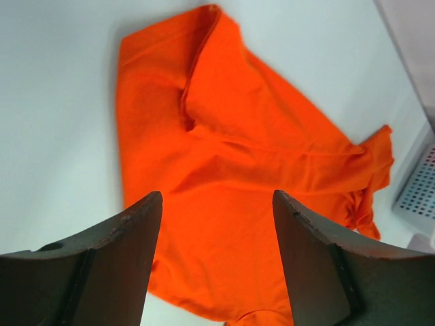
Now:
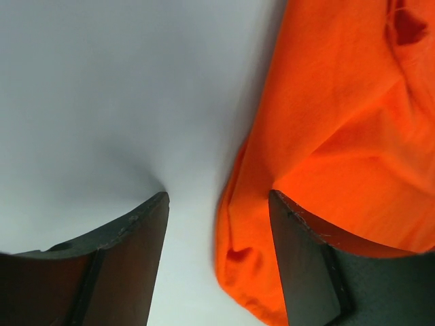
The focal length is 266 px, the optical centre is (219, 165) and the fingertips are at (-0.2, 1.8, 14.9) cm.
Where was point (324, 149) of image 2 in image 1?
[182, 188]
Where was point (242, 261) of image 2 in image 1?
[157, 271]
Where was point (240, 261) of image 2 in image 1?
[156, 272]
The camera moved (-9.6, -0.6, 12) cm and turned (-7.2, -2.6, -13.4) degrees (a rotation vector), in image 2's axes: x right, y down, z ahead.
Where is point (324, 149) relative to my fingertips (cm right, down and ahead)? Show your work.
In image 1: (182, 188)
Lens distortion: small
With the camera's turn undone = (182, 188) rotated by (7.2, 2.6, 13.4) degrees = (194, 147)
Shift in x = 194 − 324 = -130 px
Pixels from centre = 194 − 219 = -25 px
Depth = (focal length × move right − pixels from centre × move ahead) ÷ shift = (266 × (-9.6) − (-25) × 12) ÷ (-130) = (-2553.6 − (-300)) ÷ (-130) = -2253.6 ÷ (-130) = 17.3 cm
Right of the camera = (x − centre x) × depth ÷ focal length = (324 − 219) × 17.3 ÷ 266 = 6.8 cm
Down from the camera = (y − centre y) × depth ÷ focal length = (149 − 165) × 17.3 ÷ 266 = -1.0 cm
Offset = (right, down, depth) − fingertips = (6.8, -1.0, 17.3) − (-0.2, 1.8, 14.9) = (7.0, -2.8, 2.4) cm
Would closing now pinch that exact spot? no
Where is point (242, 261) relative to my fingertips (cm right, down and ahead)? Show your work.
In image 1: (157, 271)
Lens distortion: small
With the camera's turn undone = (157, 271) rotated by (7.2, 2.6, 13.4) degrees = (154, 219)
Shift in x = 154 − 242 = -88 px
Pixels from centre = 154 − 219 = -65 px
Depth = (focal length × move right − pixels from centre × move ahead) ÷ shift = (266 × (-9.6) − (-65) × 12) ÷ (-88) = (-2553.6 − (-780)) ÷ (-88) = -1773.6 ÷ (-88) = 20.2 cm
Right of the camera = (x − centre x) × depth ÷ focal length = (242 − 219) × 20.2 ÷ 266 = 1.7 cm
Down from the camera = (y − centre y) × depth ÷ focal length = (261 − 165) × 20.2 ÷ 266 = 7.3 cm
Offset = (right, down, depth) − fingertips = (1.7, 7.3, 20.2) − (-0.2, 1.8, 14.9) = (1.9, 5.5, 5.3) cm
Would closing now pinch that exact spot? no
